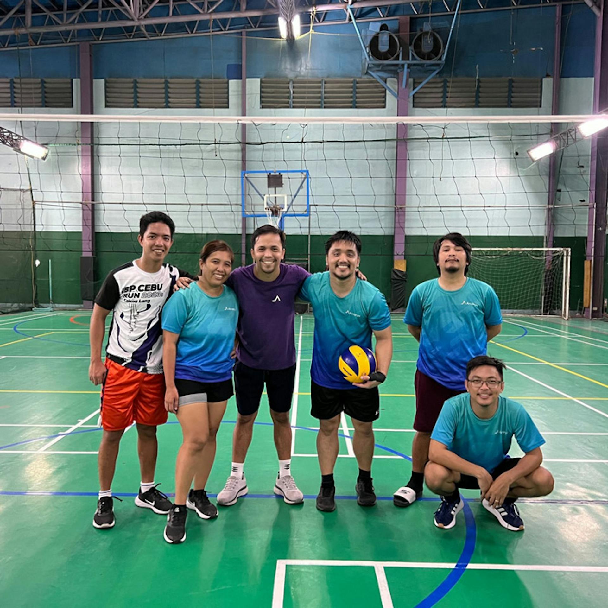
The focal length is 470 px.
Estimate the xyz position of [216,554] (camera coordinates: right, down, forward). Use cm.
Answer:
(-48, 138, 261)

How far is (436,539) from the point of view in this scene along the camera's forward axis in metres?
2.81

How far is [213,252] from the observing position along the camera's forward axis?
9.26 ft

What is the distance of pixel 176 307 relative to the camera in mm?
2785

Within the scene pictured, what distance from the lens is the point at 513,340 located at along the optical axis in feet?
33.7

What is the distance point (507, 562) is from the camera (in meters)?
2.60

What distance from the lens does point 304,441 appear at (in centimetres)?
442

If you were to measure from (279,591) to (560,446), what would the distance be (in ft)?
10.4

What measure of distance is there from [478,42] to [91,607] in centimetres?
1741

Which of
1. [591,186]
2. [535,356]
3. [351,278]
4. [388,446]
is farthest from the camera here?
[591,186]

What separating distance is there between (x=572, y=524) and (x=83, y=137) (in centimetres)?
1682

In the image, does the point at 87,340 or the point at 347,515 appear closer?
the point at 347,515

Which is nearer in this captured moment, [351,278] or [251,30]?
[351,278]

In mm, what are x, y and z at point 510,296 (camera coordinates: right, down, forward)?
(6819, -235, 15609)

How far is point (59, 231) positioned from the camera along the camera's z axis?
15.9 m

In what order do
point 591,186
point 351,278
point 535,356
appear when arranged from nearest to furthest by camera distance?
point 351,278, point 535,356, point 591,186

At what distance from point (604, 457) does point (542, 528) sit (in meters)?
1.55

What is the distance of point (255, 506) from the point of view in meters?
3.17

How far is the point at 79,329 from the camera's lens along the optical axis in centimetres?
1167

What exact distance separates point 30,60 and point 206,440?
58.3ft

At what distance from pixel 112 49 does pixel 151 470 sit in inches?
651

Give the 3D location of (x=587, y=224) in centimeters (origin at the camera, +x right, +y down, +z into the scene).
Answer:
(884, -248, 1475)

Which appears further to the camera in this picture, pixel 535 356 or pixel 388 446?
pixel 535 356
